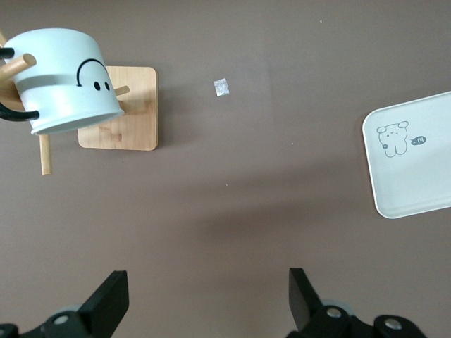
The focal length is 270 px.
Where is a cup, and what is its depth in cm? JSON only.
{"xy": [67, 82], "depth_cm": 25.6}
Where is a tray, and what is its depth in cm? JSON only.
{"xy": [415, 158], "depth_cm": 52.3}
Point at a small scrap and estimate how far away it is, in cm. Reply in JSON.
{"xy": [221, 86], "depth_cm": 52.4}
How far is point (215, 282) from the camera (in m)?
0.588
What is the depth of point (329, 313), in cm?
10.4
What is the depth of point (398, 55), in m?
0.498
